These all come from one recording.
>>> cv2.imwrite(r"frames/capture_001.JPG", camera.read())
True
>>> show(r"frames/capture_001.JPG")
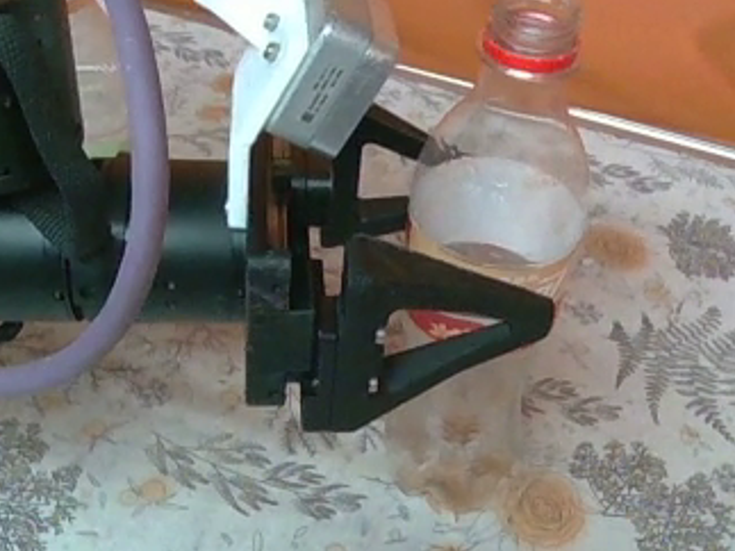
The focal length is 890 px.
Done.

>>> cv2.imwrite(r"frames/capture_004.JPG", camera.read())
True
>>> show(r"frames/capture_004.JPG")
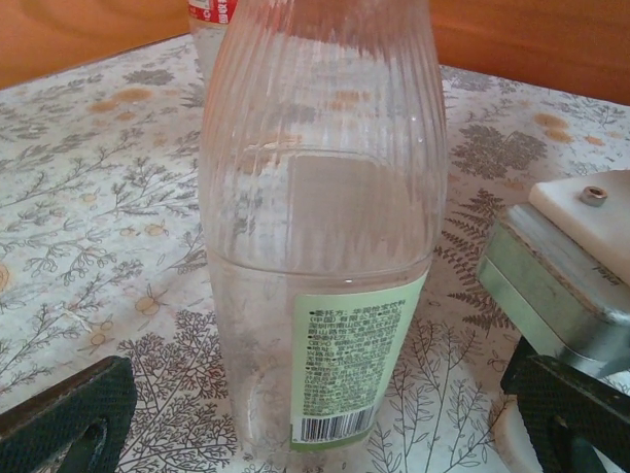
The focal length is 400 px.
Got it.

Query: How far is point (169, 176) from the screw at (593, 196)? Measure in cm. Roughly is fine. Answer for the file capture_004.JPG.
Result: ~31 centimetres.
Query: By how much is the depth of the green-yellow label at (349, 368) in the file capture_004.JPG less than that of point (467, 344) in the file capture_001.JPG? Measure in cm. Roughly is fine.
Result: 19 centimetres.
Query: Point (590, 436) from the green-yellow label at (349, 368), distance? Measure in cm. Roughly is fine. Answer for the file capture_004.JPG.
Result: ~6 centimetres.
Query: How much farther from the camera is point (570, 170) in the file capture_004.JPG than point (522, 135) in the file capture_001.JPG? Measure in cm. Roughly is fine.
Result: 10 centimetres.
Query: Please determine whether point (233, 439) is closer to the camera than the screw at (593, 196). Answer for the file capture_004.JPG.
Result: No.
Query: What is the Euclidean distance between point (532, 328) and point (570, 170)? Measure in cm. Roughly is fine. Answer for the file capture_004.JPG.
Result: ~35 centimetres.
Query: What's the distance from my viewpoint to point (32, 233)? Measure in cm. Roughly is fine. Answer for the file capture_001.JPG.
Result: ~27 centimetres.
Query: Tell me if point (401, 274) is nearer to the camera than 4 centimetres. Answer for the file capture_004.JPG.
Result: No.
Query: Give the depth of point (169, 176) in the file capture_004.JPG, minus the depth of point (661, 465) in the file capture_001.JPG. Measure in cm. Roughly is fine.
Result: -10 centimetres.
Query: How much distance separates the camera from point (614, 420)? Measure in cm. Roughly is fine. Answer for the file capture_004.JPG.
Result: ~6 centimetres.
